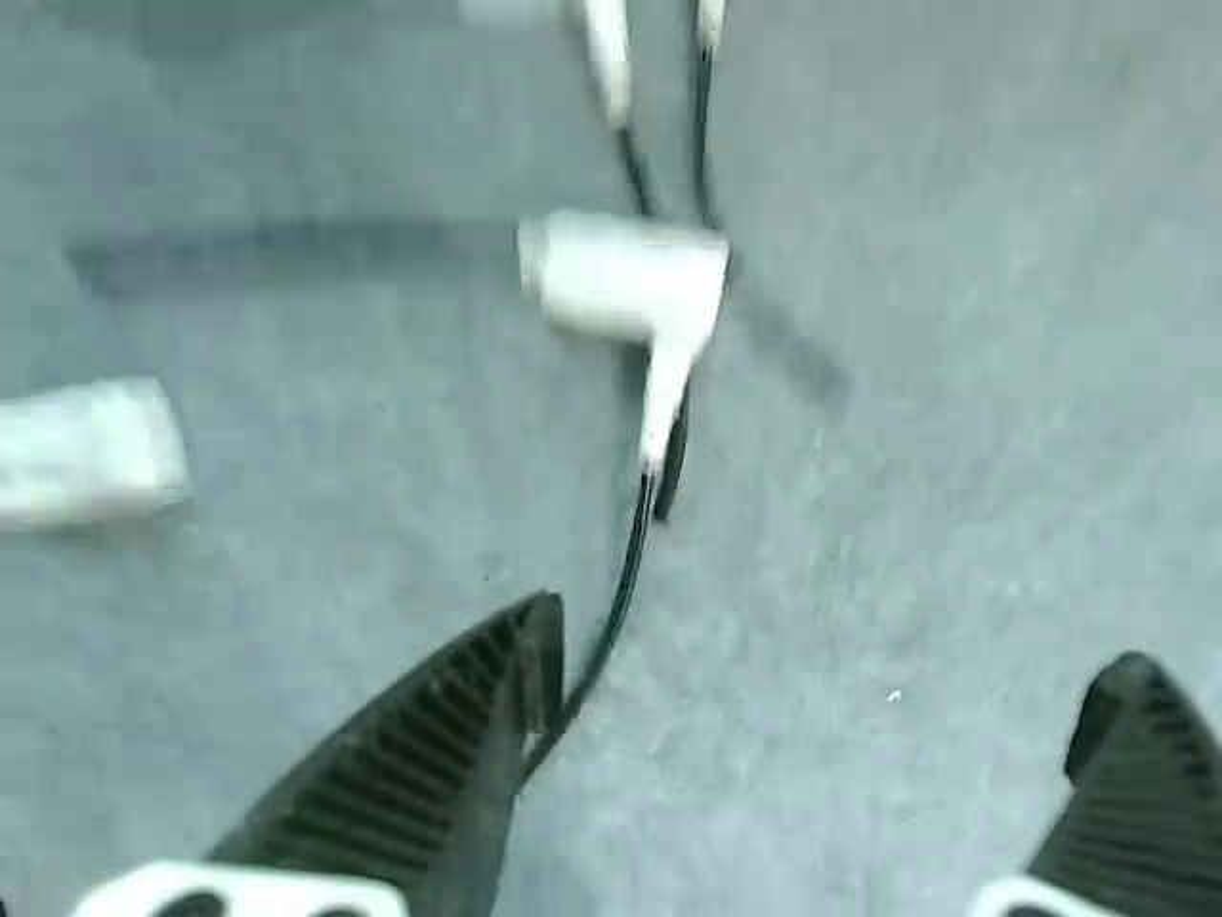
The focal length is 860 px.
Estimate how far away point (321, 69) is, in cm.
25.1
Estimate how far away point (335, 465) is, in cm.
25.6
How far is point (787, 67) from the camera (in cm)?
25.4
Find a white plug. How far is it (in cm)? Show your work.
Location: (90, 453)
Opposite edges: (74, 386), (98, 520)
Size in pixels = sqrt((98 - 74)^2 + (520 - 386)^2) = 136 px
Actual size ≈ 4.0 cm
Depth = focal length * actual size / size in pixels = 860 * 4.0 / 136 = 25.3 cm
